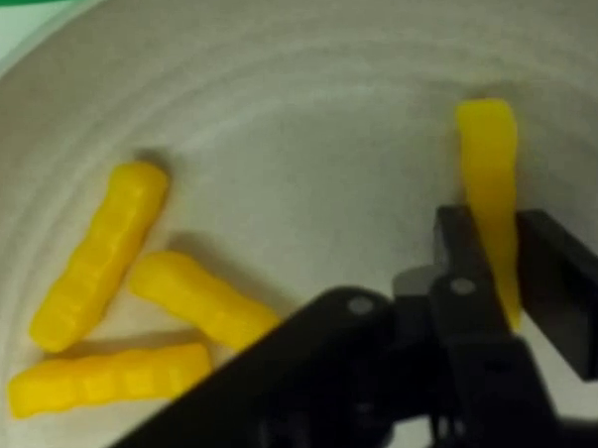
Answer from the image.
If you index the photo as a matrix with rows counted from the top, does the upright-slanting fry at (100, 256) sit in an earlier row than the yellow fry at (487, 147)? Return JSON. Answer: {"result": "no"}
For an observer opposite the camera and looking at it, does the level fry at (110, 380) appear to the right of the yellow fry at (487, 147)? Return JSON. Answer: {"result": "yes"}
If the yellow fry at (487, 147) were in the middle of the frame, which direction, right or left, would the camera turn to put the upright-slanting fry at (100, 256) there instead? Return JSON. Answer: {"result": "left"}
